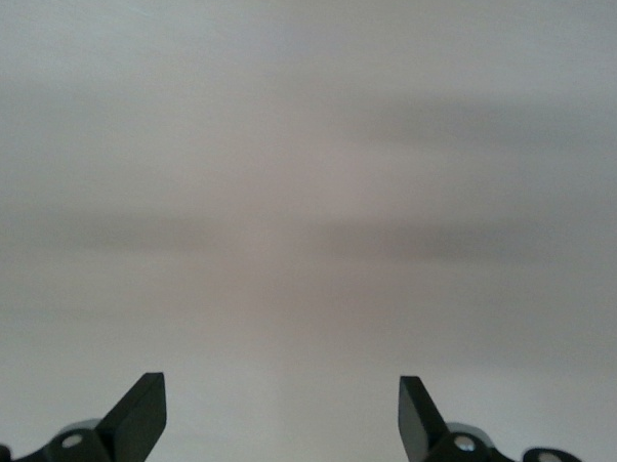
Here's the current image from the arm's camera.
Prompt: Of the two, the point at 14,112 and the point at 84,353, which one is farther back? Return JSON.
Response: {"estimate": "point at 84,353"}

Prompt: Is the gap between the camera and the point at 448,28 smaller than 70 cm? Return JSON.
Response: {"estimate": true}

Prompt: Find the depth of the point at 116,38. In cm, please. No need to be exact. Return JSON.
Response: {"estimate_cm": 30}

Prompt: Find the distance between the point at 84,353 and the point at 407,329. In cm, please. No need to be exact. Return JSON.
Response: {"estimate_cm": 34}

